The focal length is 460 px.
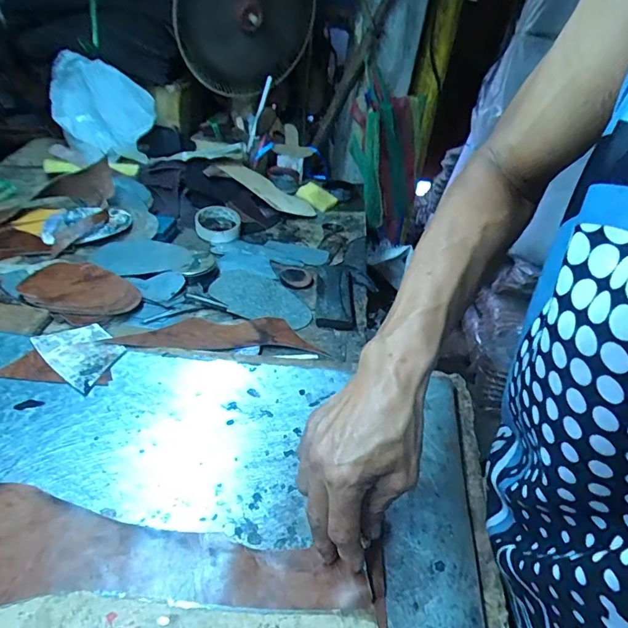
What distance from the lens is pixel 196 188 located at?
930mm

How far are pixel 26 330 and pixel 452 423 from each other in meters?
0.52

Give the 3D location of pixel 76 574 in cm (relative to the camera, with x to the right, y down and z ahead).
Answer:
(-18.0, 19.7, 34.5)

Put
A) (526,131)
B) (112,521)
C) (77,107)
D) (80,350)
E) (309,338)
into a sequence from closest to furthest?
(526,131) → (112,521) → (80,350) → (309,338) → (77,107)

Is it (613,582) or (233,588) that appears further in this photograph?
(233,588)

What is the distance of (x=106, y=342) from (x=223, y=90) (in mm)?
809

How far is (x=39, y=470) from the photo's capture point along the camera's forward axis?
41.6cm

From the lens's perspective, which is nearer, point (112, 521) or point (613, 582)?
point (613, 582)

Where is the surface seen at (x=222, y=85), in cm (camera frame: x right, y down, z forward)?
(-21.6, -54.0, 108.1)

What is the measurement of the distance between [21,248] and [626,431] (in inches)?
33.46

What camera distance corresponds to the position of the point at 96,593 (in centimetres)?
33.6

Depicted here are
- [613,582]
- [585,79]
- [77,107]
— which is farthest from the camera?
[77,107]

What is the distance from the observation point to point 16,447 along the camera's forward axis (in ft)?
1.43

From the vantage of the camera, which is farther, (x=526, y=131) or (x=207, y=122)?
(x=207, y=122)

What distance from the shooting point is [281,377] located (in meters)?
0.52

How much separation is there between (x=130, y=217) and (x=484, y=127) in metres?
1.52

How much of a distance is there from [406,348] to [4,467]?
37.8 centimetres

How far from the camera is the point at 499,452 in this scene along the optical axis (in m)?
0.37

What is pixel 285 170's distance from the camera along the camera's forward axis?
109.9cm

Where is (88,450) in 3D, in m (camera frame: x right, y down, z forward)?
(-0.214, 0.130, 0.435)

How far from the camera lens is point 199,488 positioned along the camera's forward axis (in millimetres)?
409

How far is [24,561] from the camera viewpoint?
352mm

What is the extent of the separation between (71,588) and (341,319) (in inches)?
16.64
